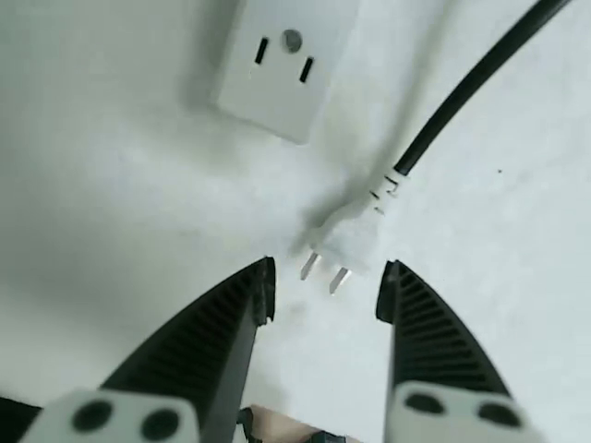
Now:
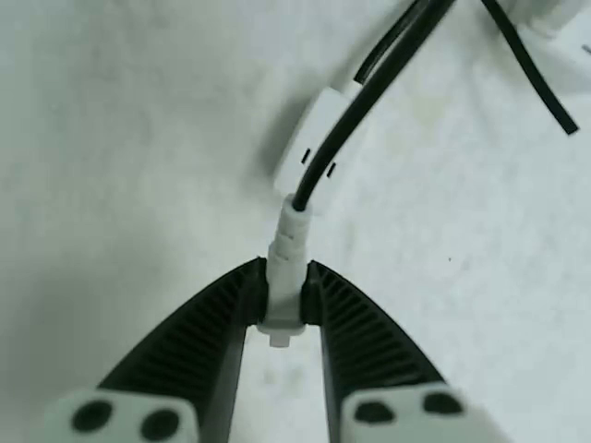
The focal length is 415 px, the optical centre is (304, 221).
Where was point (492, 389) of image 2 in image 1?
[543, 318]
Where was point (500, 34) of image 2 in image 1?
out of view
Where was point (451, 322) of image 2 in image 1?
[496, 251]
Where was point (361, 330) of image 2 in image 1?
on the gripper
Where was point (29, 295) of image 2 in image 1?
out of view
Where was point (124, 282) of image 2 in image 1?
[66, 232]
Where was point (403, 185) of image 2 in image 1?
[434, 68]
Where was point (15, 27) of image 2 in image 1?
out of view
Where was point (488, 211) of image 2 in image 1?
[572, 97]
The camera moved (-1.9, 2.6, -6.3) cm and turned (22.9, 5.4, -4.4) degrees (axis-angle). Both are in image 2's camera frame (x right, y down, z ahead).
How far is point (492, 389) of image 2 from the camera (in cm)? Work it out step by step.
Same point in image 1: (543, 318)
Lens distortion: small
Corrected for the turn = (543, 318) rotated by (-22.9, -5.4, 4.4) degrees = (520, 533)
Shift in y = 533 - 389 = 144 px
Pixels from centre = 533 - 221 = 312 px
Depth = (focal length * move down - pixels from centre * move ahead) / shift = (415 * 2.6 - 312 * (-6.3)) / 144 = (1079 - (-1965.6)) / 144 = 3044.6 / 144 = 21.1 cm
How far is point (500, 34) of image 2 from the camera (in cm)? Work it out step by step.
Same point in image 1: out of view, so can't triangulate
Depth by eye: about 18.7 cm
